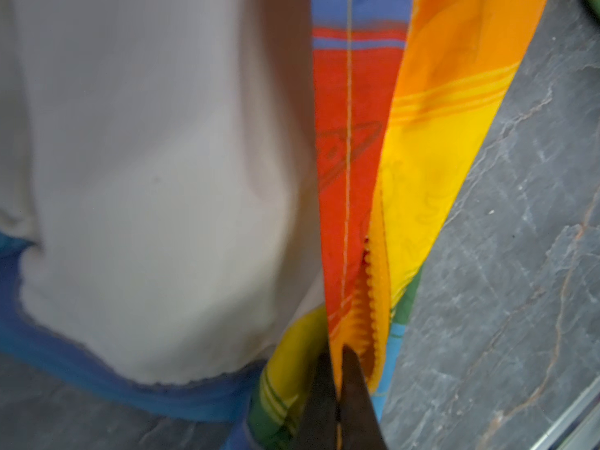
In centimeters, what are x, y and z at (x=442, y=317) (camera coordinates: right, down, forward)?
(6.2, 3.7, 11.3)

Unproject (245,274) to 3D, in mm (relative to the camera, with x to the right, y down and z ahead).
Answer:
(-17, 14, 90)

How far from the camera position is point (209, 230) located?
0.283ft

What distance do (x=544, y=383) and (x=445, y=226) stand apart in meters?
0.11

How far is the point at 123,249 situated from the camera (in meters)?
0.08

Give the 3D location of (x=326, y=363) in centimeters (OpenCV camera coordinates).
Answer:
(0.8, 3.7, 7.9)

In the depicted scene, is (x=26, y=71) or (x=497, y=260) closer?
(x=26, y=71)

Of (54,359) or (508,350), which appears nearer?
(54,359)

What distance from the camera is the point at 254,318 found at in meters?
0.09

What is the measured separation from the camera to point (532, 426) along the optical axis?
13.5 centimetres

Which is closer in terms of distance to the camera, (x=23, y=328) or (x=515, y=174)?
(x=23, y=328)

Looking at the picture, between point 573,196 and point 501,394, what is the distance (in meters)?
0.10

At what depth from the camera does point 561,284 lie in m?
0.13

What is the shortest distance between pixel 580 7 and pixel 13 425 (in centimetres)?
25.2

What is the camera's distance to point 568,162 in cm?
11.7

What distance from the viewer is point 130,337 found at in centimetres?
8.7

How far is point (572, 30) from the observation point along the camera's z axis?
10.8cm

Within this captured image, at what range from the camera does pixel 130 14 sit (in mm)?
75

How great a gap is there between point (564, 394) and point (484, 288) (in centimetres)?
8.9

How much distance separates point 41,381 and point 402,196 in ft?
0.39

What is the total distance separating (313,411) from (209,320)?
0.04 m
